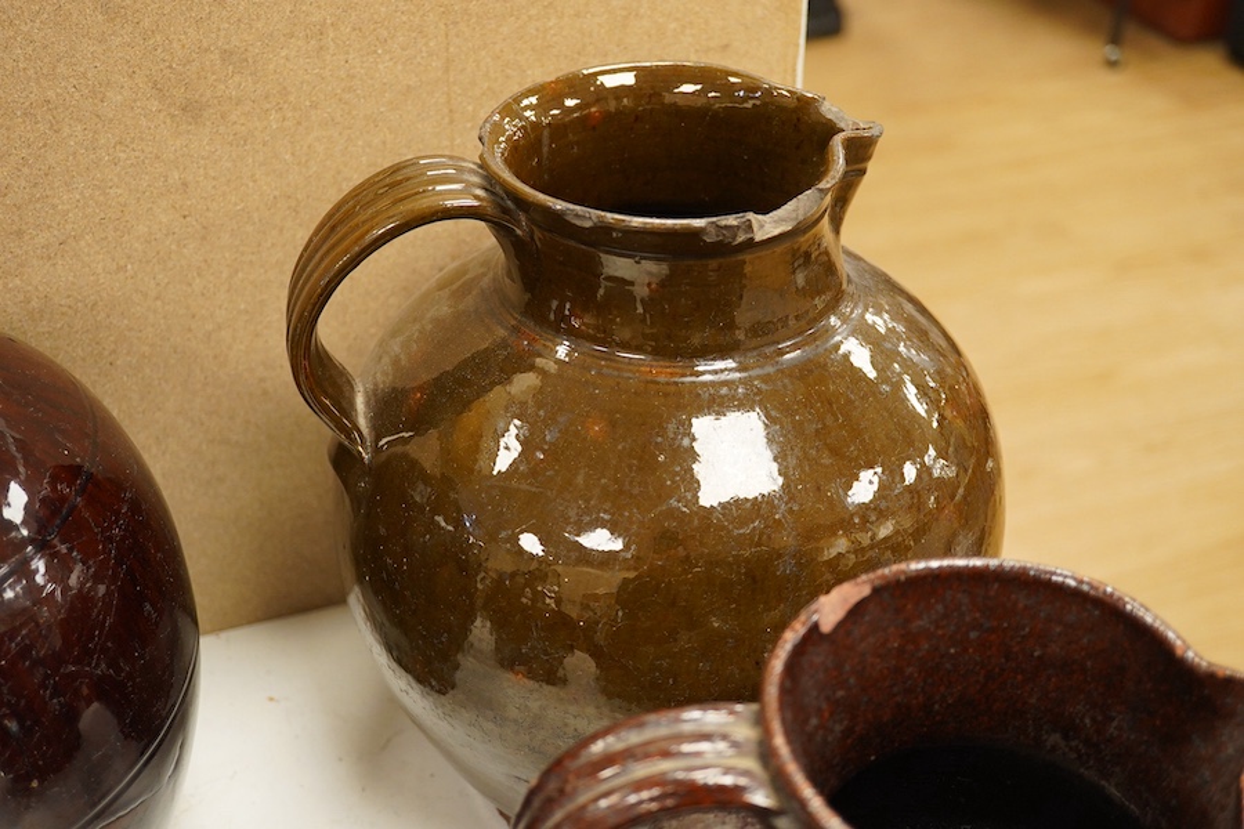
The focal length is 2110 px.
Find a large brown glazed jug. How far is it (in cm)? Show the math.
Pixel: (630, 412)
Edge pixels: (415, 716), (835, 113)
Apparent size = sqrt((835 - 415)^2 + (716 - 113)^2) = 735 px
True size ≈ 30.0 cm
Distance from the camera = focal length * true size / apparent size = 2110 * 30.0 / 735 = 86.1 cm
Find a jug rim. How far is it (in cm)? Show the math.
Pixel: (677, 83)
Edge pixels: (481, 141), (865, 160)
Apparent size = sqrt((865 - 481)^2 + (160 - 141)^2) = 384 px
True size ≈ 15.9 cm
Distance from the camera = focal length * true size / apparent size = 2110 * 15.9 / 384 = 87.4 cm
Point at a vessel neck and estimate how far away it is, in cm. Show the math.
Pixel: (683, 292)
Edge pixels: (523, 297), (841, 286)
Apparent size = sqrt((841 - 523)^2 + (297 - 286)^2) = 318 px
True size ≈ 12.9 cm
Distance from the camera = focal length * true size / apparent size = 2110 * 12.9 / 318 = 85.6 cm
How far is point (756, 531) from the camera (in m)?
0.83
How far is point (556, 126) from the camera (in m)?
0.92
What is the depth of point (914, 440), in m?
0.87
